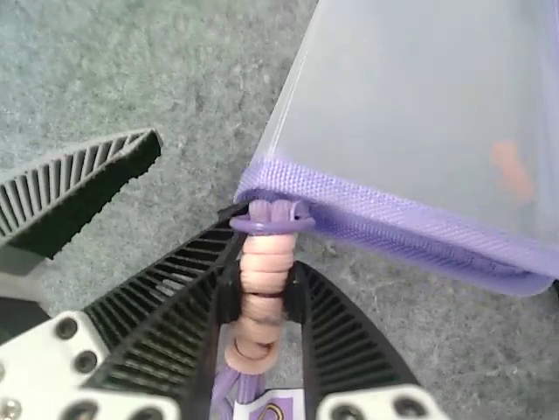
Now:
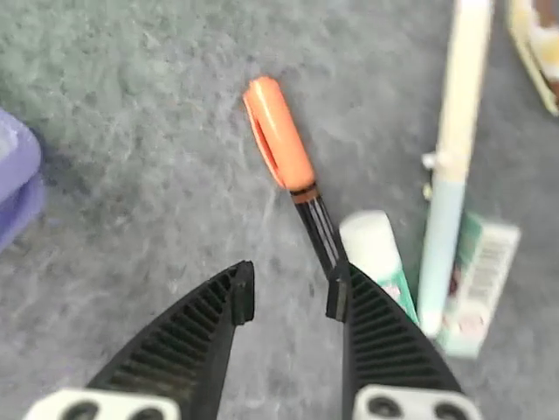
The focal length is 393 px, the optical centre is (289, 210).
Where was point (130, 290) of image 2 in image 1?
[400, 282]
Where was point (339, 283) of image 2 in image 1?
on the gripper
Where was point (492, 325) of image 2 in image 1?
out of view
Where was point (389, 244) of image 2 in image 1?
out of view
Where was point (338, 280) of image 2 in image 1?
on the gripper
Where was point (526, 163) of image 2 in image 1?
out of view
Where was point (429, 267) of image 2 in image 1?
out of view
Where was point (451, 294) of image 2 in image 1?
out of view
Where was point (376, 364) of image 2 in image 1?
on the gripper
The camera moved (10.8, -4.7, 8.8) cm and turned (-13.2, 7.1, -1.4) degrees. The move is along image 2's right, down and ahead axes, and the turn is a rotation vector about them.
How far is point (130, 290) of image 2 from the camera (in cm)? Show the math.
Match in image 1: (400, 282)
Lens distortion: small
Corrected for the turn = (400, 282) rotated by (13.2, -7.1, 1.4) degrees = (347, 192)
Shift in x = 347 - 130 = 217 px
Pixels from centre = 347 - 289 = 58 px
Depth = (focal length × move right - pixels from centre × move ahead) / shift = (393 × 10.8 - 58 × 8.8) / 217 = (4244.4 - 510.4) / 217 = 3734 / 217 = 17.2 cm
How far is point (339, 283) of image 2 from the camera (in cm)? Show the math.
Match in image 1: it moves with the camera, so can't triangulate
Estimated depth ≈ 12.1 cm
